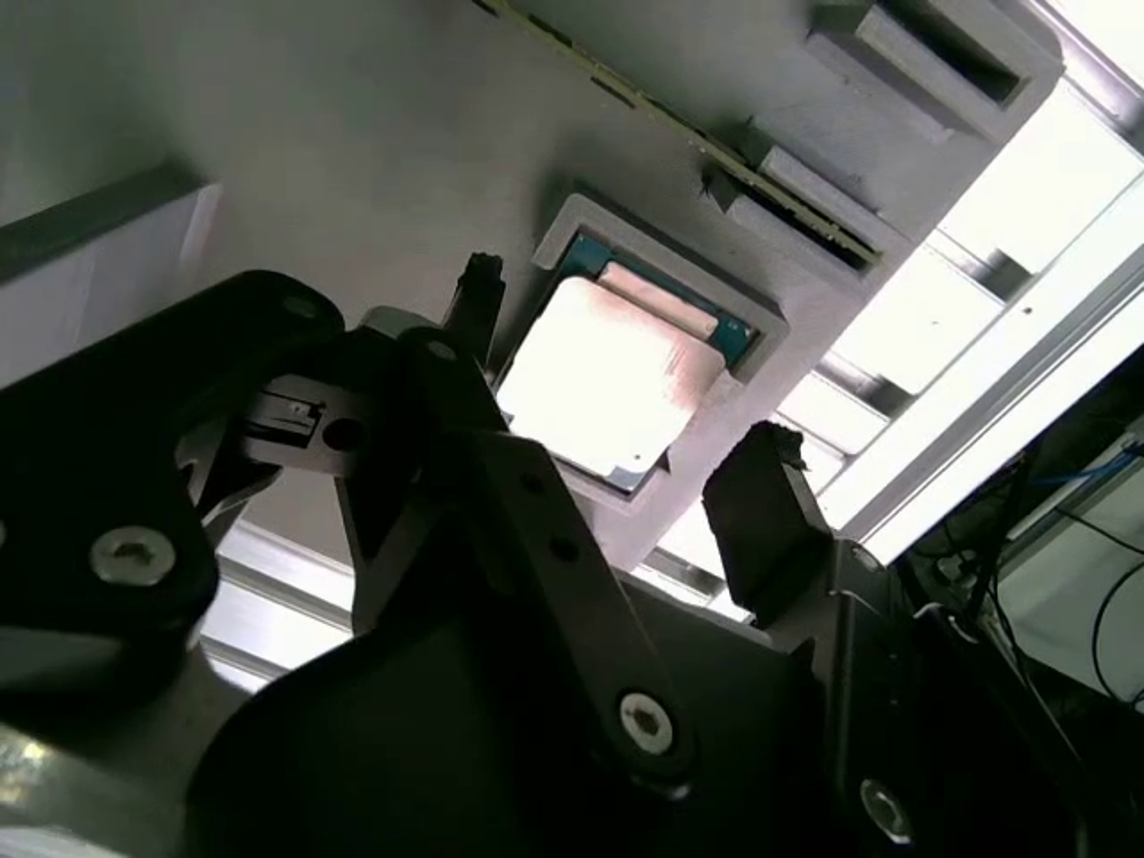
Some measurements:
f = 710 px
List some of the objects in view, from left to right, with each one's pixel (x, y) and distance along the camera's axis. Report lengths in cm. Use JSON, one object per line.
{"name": "gray rectangular block", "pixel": [762, 154], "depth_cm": 14.7}
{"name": "gray rectangular block", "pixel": [946, 67], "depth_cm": 12.1}

